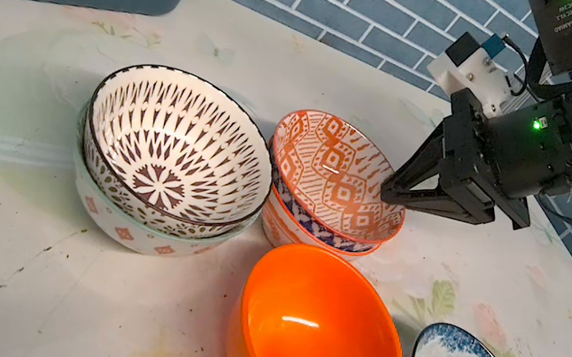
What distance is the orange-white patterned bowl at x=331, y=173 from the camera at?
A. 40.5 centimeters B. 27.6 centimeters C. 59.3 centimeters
A

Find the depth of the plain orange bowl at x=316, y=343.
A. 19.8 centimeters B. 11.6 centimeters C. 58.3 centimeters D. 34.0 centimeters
D

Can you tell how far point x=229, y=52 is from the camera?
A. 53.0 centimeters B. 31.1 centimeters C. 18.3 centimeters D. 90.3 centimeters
A

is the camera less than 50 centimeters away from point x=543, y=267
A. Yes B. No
B

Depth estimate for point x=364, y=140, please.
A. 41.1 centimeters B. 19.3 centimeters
A

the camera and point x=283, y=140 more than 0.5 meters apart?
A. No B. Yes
A

